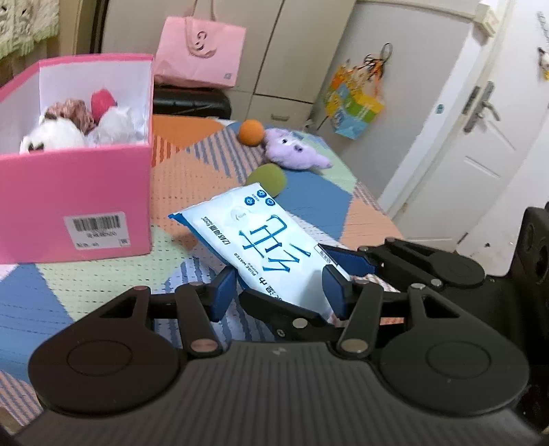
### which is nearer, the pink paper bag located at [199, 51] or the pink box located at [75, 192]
pink box

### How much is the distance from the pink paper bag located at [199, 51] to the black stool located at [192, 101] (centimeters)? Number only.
19.4

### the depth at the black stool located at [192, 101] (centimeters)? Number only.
81.1

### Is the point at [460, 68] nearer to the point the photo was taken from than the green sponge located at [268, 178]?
no

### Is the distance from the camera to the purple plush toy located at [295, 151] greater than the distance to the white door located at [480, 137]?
no

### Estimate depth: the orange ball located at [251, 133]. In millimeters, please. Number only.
383

